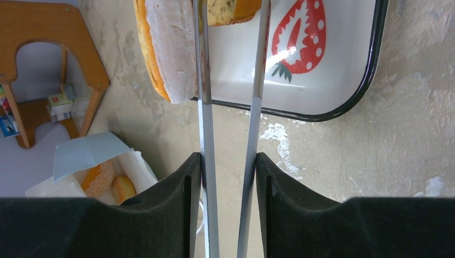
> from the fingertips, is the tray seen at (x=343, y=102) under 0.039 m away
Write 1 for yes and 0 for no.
0
